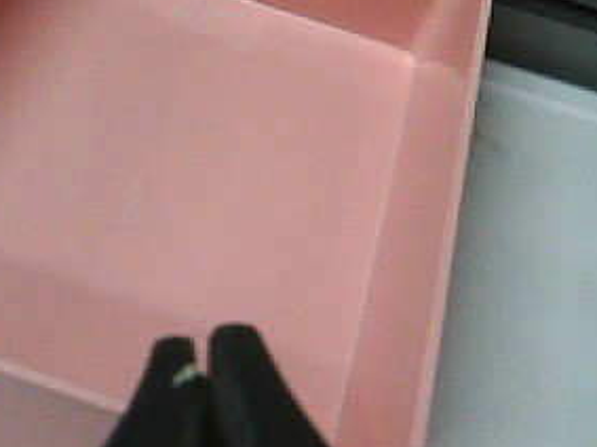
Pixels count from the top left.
What's the depth of the point at (482,245) in this frame?
(1) 201.8 cm
(2) 24.7 cm
(3) 49.7 cm
(4) 100.1 cm
3
What is the distance between the point at (572,186) and the point at (595,167), measured point to point?
(1) 4.7 cm
(2) 2.2 cm
(3) 3.2 cm
2
What's the camera depth reading for the point at (446,340)?
(1) 29.5 cm
(2) 45.9 cm
2
